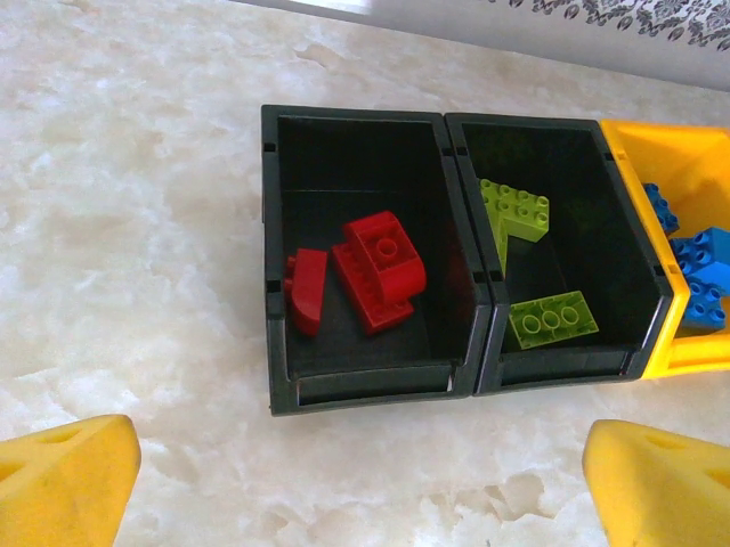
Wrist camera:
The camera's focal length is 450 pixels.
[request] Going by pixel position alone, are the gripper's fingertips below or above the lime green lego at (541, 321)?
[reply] below
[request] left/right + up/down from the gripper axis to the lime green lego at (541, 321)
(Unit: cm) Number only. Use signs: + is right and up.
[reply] 12.4, -9.0
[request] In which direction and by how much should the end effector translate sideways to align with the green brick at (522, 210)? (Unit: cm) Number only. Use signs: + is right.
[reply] 12.5
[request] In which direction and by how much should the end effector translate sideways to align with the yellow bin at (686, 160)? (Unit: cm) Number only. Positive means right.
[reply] 26.2
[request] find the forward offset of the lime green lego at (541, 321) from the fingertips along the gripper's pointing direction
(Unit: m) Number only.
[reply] 0.194
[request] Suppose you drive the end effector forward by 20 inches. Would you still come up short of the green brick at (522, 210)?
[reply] no
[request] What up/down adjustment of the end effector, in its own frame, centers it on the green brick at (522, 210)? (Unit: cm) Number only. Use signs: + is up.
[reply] -3.3
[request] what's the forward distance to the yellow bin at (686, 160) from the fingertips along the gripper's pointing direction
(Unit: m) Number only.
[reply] 0.296
